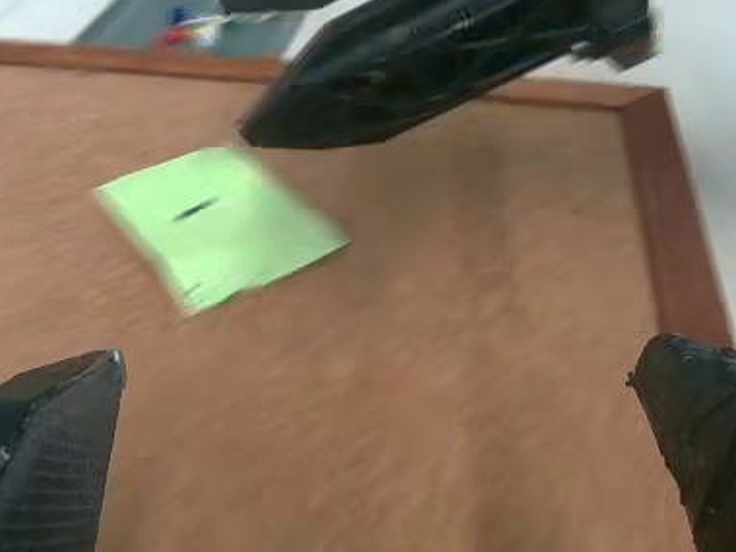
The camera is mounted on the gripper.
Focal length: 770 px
1. What depth would a depth sensor at the camera report for the tray located at (x=163, y=8)?
Around 384 mm
2. From where the camera is, is the surface at (x=460, y=225) the more distant one compared to the surface at (x=578, y=423)? (yes/no)
Yes
3. Distance of the surface at (x=380, y=316) from the lens?
Around 207 mm
4. From the camera's point of view, which is nearer: the surface at (x=448, y=62) or the surface at (x=370, y=299)?
The surface at (x=448, y=62)
5. Give me the direct distance from the surface at (x=169, y=285) to the tray located at (x=163, y=8).
Around 223 mm
6. Camera distance of the surface at (x=169, y=285)?
Around 215 mm
7. Give me the direct distance from the surface at (x=460, y=225) to the surface at (x=448, y=62).
Around 81 mm
8. How far from the camera would you say the surface at (x=432, y=334) is?
Around 202 mm
